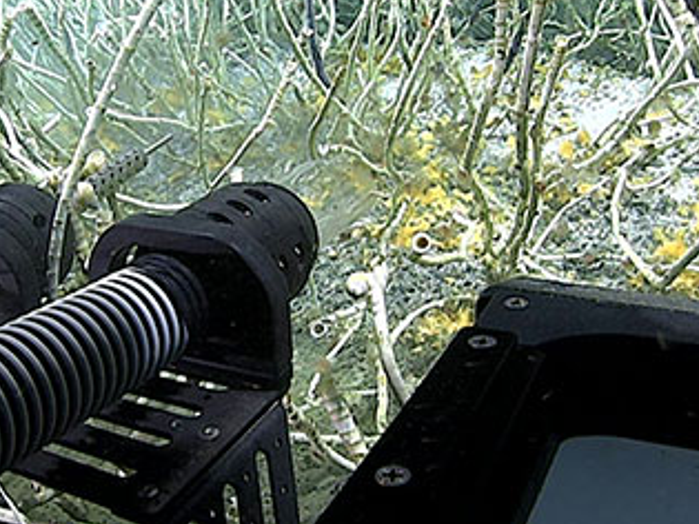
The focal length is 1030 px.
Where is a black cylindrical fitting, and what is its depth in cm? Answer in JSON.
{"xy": [231, 274], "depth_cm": 58.6}
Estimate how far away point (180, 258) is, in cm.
59.8
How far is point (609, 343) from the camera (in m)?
0.416
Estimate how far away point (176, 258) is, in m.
0.598
